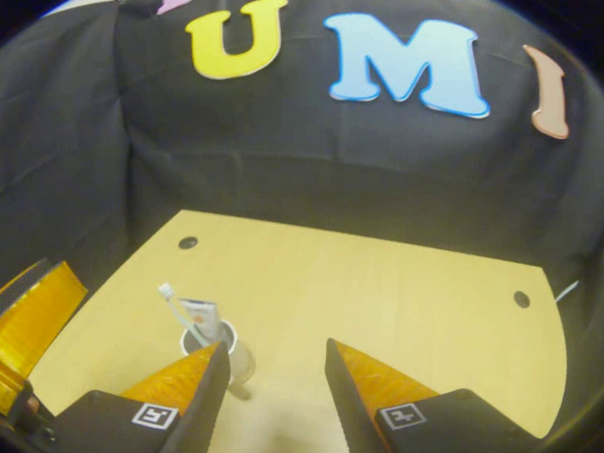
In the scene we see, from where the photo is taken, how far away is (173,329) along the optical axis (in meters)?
0.395

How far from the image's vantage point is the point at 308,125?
0.595m

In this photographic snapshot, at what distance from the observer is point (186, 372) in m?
0.093

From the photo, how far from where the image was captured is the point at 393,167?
0.578m

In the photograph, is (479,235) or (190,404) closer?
(190,404)

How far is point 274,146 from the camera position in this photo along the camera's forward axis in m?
0.658

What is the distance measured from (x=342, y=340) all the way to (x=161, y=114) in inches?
36.78

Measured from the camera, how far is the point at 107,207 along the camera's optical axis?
0.744 metres

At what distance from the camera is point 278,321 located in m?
0.425

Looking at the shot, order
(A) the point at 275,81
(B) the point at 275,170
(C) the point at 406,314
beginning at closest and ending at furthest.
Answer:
(C) the point at 406,314 → (A) the point at 275,81 → (B) the point at 275,170

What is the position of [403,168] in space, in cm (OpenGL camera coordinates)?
(25.0, 16.6, -56.7)

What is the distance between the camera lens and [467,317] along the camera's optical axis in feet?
1.337

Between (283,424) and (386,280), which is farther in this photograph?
(386,280)

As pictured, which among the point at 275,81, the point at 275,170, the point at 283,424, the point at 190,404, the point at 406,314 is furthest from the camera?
the point at 275,170

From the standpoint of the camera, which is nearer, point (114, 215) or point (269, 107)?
point (269, 107)

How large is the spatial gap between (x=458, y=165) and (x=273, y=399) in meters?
0.658

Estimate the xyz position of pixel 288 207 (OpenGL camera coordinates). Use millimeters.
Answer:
(-40, 66, -757)

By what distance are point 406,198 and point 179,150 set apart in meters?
0.742

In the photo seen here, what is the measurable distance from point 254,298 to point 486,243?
634mm

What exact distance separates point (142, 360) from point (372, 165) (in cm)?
70.0

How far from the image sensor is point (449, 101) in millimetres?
425

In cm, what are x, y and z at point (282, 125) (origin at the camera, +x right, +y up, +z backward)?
(-4.7, 30.5, -61.8)

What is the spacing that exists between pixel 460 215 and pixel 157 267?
791 millimetres
